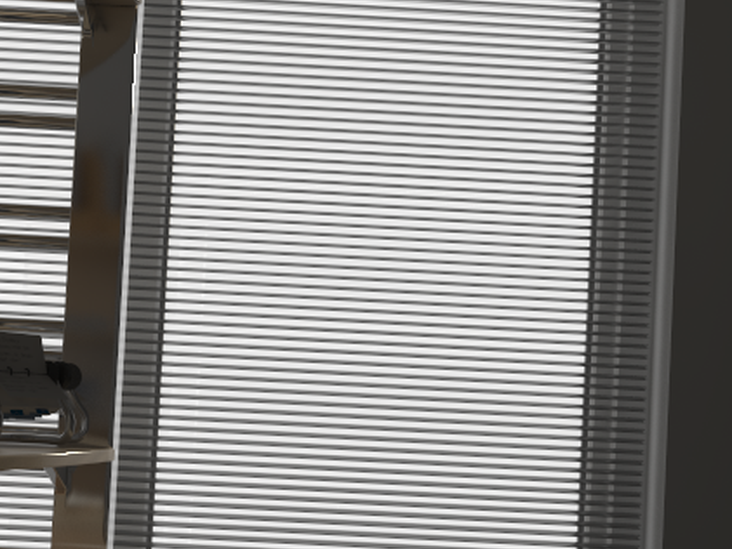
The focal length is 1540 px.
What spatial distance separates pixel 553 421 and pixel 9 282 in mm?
1083

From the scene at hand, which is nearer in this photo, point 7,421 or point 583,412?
point 7,421

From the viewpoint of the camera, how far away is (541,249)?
10.0 ft

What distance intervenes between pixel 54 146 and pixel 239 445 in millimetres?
674

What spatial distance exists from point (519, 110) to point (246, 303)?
641 millimetres

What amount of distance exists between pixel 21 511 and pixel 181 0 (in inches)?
41.4

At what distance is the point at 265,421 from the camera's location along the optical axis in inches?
113

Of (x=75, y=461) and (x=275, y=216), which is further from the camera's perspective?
(x=275, y=216)

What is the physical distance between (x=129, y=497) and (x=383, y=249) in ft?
2.25

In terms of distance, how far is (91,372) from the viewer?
196cm

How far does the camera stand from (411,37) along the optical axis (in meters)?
3.08

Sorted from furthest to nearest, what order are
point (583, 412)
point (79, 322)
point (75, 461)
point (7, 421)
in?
point (583, 412), point (7, 421), point (79, 322), point (75, 461)

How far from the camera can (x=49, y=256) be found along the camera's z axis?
3002mm

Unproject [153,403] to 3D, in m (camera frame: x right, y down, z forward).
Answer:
(-0.40, 0.24, 2.88)

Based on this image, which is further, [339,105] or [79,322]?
[339,105]

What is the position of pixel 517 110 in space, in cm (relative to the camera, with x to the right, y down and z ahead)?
(29, -31, 298)

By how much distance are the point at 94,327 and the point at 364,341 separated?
1004 mm

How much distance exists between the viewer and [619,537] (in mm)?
2893

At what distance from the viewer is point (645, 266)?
302 centimetres

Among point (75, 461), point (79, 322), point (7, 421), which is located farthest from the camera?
point (7, 421)

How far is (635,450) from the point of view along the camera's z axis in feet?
9.57

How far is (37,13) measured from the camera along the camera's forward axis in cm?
202

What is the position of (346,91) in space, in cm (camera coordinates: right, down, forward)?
(-4, -35, 297)
